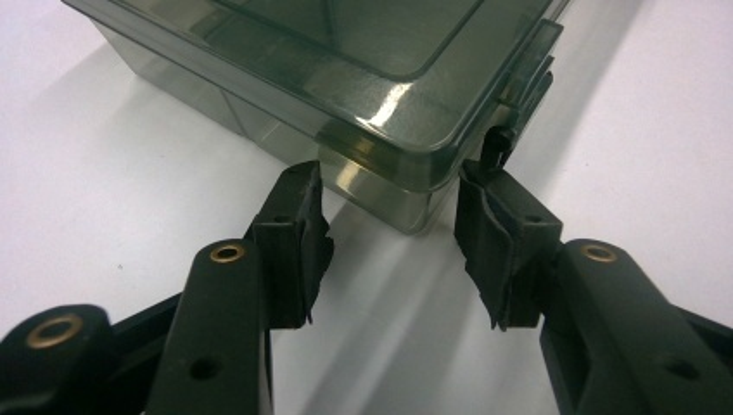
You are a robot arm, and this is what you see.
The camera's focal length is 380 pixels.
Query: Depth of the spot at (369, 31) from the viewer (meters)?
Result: 0.078 meters
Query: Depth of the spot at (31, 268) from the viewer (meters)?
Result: 0.112 meters
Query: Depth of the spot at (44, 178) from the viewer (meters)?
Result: 0.126 meters
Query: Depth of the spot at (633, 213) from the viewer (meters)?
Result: 0.109 meters
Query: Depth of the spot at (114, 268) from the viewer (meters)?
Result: 0.110 meters
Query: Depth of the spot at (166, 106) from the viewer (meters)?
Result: 0.137 meters
